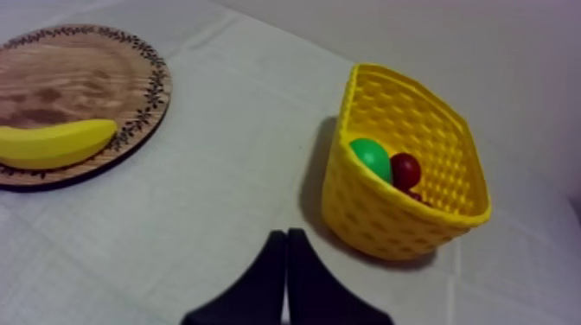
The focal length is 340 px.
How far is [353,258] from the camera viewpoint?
0.324 metres

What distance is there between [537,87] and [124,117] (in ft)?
2.314

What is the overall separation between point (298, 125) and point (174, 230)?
8.56 inches

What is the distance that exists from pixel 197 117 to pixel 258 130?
7.3 centimetres

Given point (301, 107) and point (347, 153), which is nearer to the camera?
point (347, 153)

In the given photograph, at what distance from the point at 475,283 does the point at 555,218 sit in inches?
15.01

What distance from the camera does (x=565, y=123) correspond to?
559 millimetres

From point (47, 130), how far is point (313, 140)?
30.3 centimetres

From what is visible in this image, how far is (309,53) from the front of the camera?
0.575 meters

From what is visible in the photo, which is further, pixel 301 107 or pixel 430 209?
pixel 301 107

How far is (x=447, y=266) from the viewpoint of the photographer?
0.362 metres

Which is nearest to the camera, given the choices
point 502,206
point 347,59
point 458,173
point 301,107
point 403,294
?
point 403,294

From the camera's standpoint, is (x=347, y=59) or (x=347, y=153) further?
(x=347, y=59)

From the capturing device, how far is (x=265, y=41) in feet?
1.790

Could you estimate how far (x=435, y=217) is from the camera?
254 millimetres

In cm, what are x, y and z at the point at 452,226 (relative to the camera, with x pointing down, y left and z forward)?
(5.3, -12.8, 25.9)

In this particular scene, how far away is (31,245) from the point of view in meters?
0.204

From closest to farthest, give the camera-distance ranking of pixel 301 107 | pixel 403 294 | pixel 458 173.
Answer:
1. pixel 403 294
2. pixel 458 173
3. pixel 301 107

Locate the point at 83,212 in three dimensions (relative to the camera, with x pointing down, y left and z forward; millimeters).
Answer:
(42, 187, 245)

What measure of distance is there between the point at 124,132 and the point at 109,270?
14.5cm

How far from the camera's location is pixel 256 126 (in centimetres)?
39.8

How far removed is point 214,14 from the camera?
0.553 m

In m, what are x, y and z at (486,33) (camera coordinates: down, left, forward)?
(-0.240, -0.343, 0.517)
